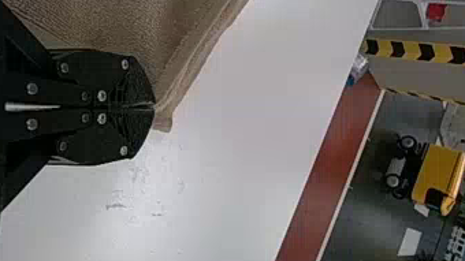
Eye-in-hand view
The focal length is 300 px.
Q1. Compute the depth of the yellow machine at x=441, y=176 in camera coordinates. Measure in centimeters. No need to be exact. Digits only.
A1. 337

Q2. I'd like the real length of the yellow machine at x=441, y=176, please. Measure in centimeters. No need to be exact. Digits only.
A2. 72

